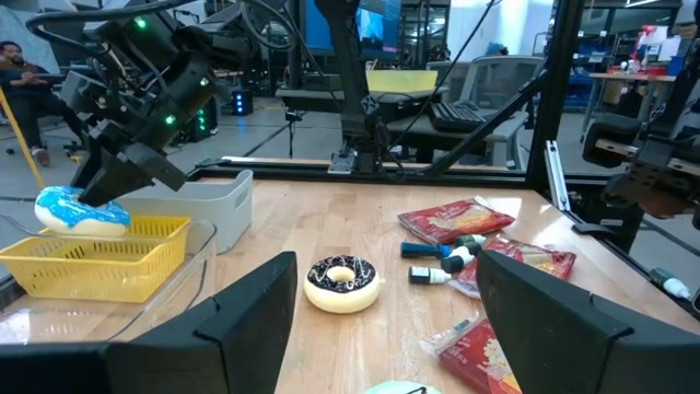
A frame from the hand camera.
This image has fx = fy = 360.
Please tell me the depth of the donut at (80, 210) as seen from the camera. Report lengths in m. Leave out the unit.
0.364
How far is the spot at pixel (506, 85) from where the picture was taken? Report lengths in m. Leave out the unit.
1.618
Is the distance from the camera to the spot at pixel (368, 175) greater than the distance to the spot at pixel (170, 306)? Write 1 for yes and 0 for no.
1
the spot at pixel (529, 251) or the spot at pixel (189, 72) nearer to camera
spot at pixel (189, 72)
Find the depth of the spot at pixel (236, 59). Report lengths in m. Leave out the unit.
0.427
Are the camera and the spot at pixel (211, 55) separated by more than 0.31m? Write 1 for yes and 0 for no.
1
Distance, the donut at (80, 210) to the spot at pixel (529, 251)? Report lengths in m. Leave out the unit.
0.530
